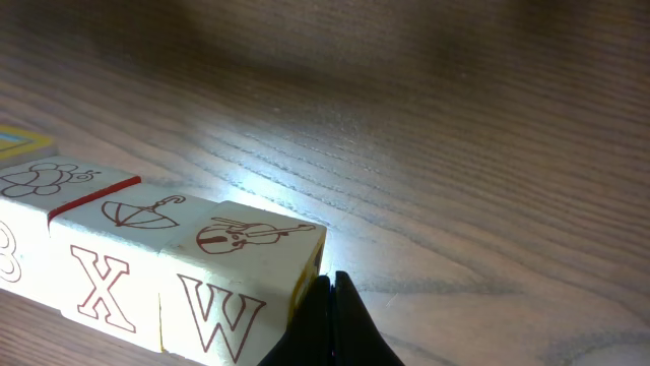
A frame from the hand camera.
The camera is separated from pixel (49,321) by 236 millimetres.
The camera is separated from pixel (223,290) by 79 millimetres.
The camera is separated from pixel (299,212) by 194 millimetres.
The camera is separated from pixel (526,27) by 159 millimetres.
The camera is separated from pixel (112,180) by 112 millimetres.
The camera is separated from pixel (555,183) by 173 millimetres.
